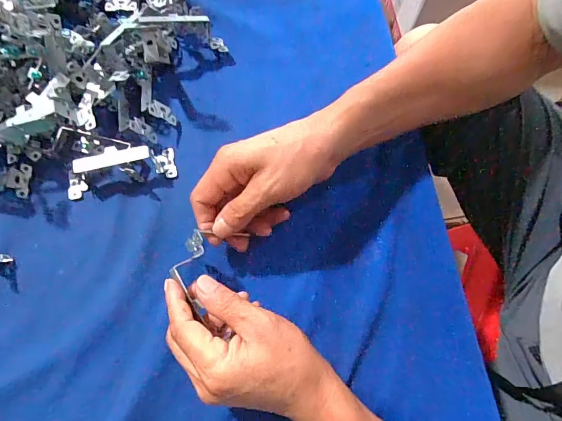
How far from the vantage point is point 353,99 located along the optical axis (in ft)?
1.007

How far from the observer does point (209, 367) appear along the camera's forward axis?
24.2 centimetres

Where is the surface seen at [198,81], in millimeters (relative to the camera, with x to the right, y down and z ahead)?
(-91, -141, 403)

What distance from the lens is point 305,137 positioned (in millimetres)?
289

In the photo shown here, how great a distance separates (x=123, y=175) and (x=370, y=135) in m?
0.239

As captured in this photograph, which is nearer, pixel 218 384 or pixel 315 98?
pixel 218 384

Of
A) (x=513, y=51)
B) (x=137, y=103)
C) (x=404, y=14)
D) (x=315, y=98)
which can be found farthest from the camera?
(x=404, y=14)

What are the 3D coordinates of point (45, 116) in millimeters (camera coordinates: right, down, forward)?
(-206, -82, 318)

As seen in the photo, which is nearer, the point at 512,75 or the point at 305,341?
the point at 305,341

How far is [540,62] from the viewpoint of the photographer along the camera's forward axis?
336mm

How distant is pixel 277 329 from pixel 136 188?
203 mm

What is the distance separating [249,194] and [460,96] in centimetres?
21.3

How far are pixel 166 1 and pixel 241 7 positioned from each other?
0.284ft

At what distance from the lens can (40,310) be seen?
1.054ft

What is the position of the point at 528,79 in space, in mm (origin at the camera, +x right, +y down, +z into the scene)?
(226, -120, 344)

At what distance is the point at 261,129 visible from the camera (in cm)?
39.6

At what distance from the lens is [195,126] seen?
1.271ft

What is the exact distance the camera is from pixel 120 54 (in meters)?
0.367

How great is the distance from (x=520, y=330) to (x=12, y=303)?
0.525 metres

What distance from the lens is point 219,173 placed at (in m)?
0.291

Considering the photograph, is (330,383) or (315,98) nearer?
(330,383)

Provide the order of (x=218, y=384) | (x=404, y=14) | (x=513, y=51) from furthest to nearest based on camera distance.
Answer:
1. (x=404, y=14)
2. (x=513, y=51)
3. (x=218, y=384)
